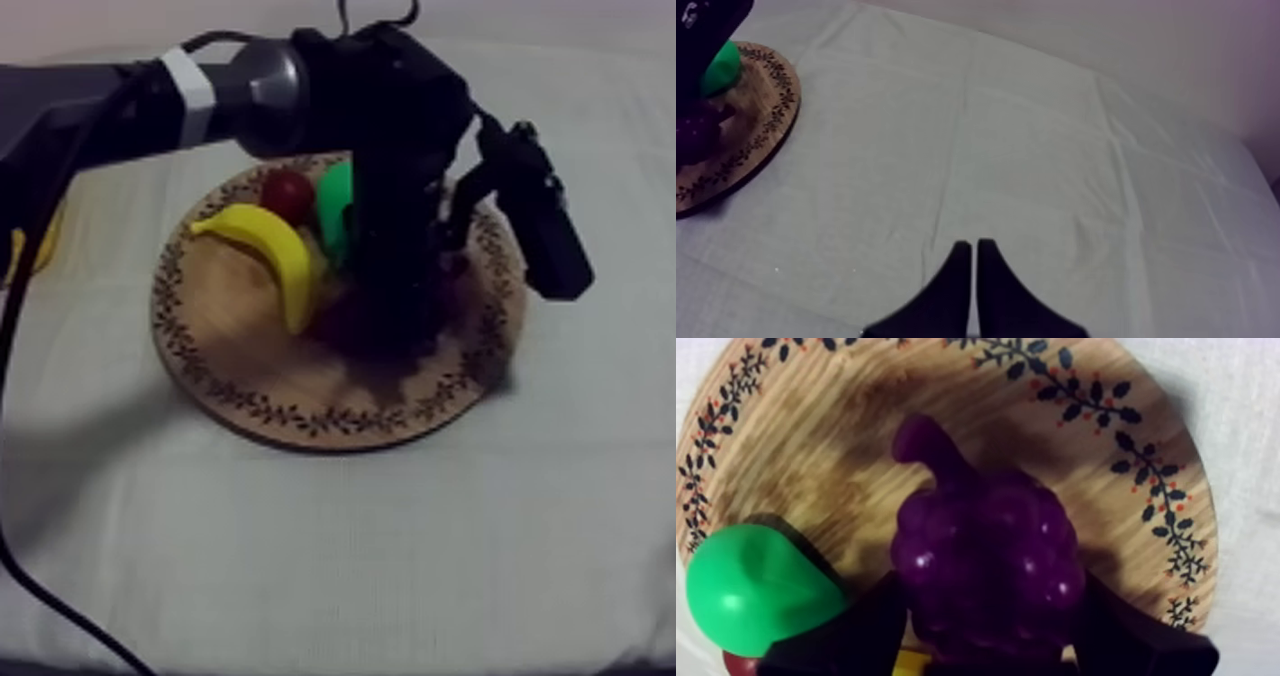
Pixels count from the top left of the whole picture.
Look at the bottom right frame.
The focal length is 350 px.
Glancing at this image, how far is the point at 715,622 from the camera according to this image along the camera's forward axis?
0.115 m

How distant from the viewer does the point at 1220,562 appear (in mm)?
147

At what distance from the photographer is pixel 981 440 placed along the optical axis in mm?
136

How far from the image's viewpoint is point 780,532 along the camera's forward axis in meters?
0.161

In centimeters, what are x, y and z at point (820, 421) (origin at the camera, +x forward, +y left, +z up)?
(13.9, 7.0, 3.9)

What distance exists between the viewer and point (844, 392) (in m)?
0.133

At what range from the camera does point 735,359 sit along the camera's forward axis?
0.412 ft

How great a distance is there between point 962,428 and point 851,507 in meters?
0.065

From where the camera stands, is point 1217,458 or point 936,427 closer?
point 936,427

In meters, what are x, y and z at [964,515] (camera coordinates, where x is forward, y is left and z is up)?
(0.101, 0.004, -0.002)

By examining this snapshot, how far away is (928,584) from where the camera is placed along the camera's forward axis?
106mm

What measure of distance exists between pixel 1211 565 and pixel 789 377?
21.3cm

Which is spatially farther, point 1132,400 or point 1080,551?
point 1080,551

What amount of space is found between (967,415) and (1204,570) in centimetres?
13.0

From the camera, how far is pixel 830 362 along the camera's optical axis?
0.127 m

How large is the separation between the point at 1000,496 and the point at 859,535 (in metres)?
0.091

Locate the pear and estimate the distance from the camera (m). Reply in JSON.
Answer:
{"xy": [751, 591], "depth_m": 0.117}
